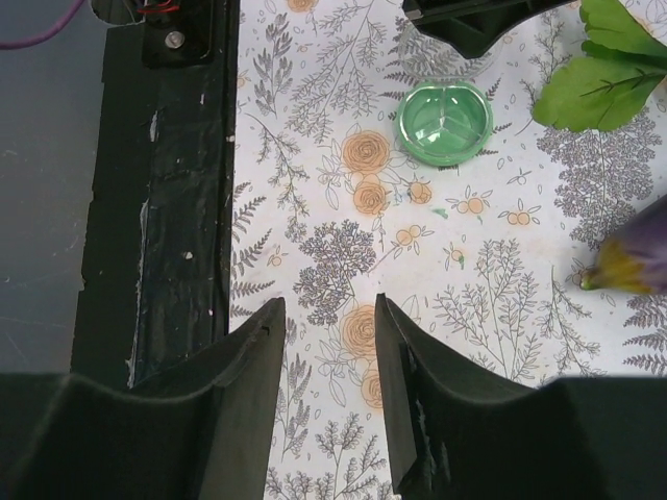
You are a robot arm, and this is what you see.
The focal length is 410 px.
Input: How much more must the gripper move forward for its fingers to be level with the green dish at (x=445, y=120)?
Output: roughly 21.5 cm
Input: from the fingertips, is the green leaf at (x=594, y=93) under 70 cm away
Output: yes
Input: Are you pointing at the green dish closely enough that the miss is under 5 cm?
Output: no
